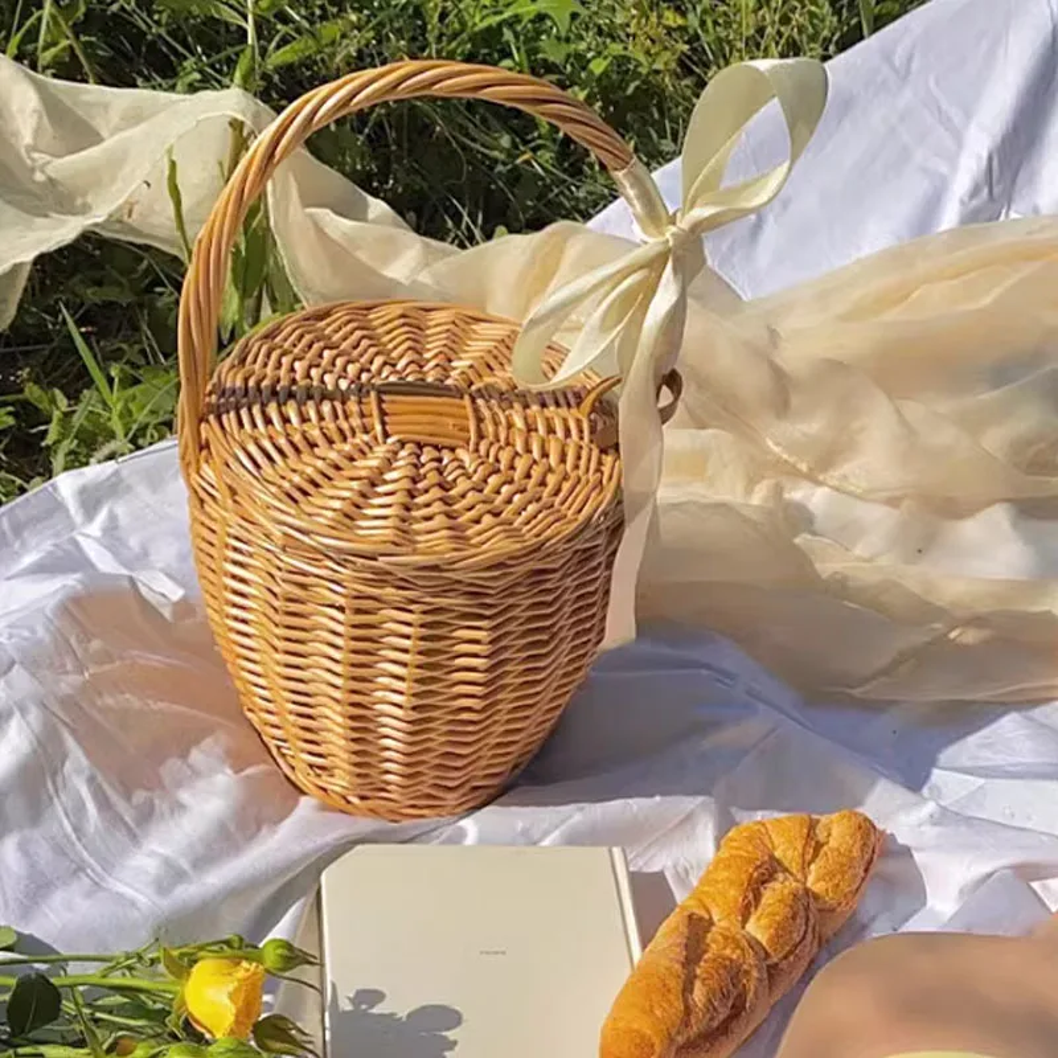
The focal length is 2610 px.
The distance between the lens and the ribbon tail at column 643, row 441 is 4.0 feet.
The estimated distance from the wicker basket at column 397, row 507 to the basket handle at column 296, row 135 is 0.6 feet.
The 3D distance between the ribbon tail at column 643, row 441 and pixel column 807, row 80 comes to 0.6 feet.
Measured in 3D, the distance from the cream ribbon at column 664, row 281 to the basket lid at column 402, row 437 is 0.5 feet.
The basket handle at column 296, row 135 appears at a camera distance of 3.9 feet.
